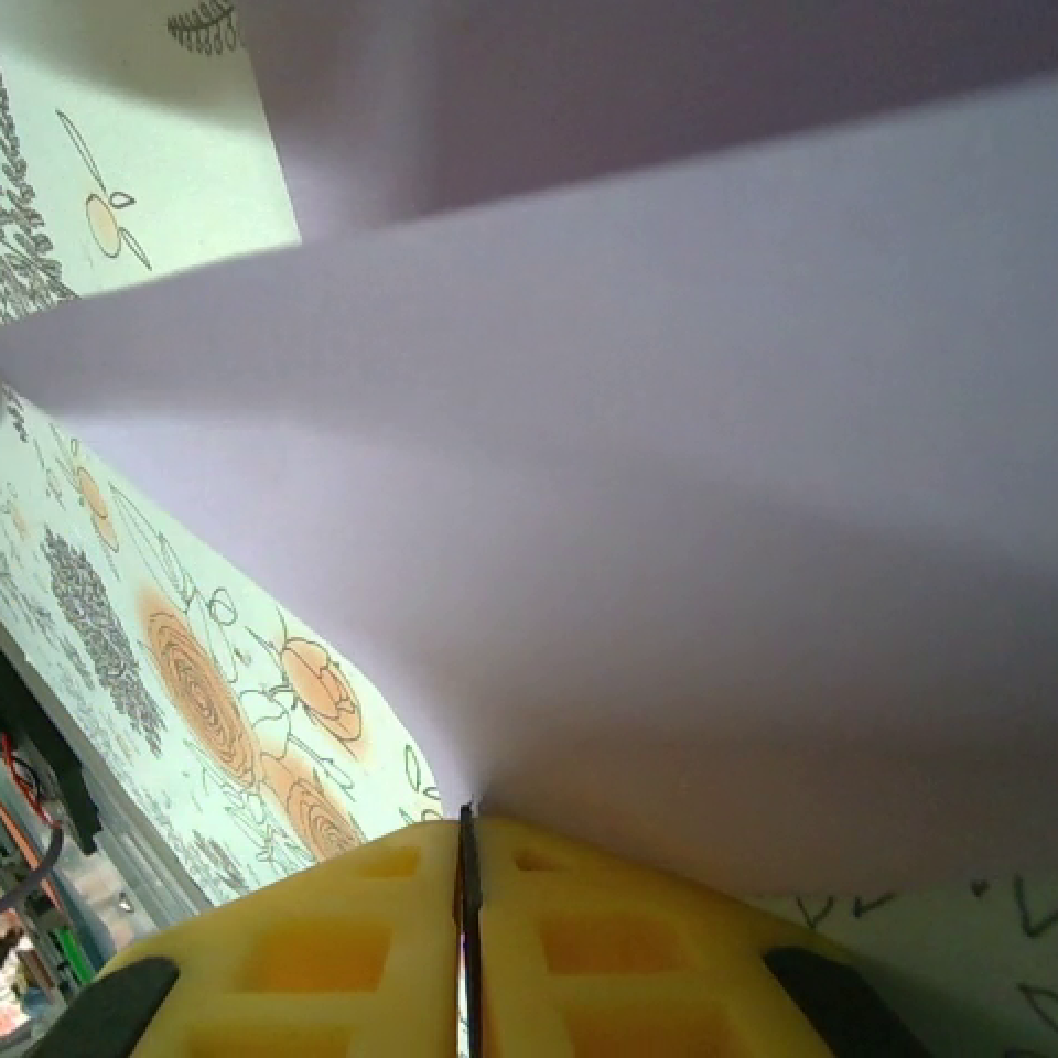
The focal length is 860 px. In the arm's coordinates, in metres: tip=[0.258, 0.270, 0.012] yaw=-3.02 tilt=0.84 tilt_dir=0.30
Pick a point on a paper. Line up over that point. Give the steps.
Paper: pixel (713, 490)
Going straight down, the gripper lands at: (492, 837)
Offset right in the picture ≈ 0.021 m
Offset up in the picture ≈ 0.054 m
Picture right, in the arm's axes = (cos(yaw), sin(yaw)) = (cos(-3.02), sin(-3.02)) = (-0.993, -0.121)
Picture up, in the arm's axes = (-sin(yaw), cos(yaw)) = (0.121, -0.993)
Move = offset right * picture right + offset up * picture up = 0.021 * (-0.993, -0.121) + 0.054 * (0.121, -0.993) = (-0.014, -0.056) m
Goal = tip + move = (0.258, 0.270) + (-0.014, -0.056) = (0.244, 0.214) m
Length of the move = sqrt((-0.014)^2 + (-0.056)^2) = 0.058 m
Lined up before moving (within 0.02 m)? 0.058 >= 0.02, so no
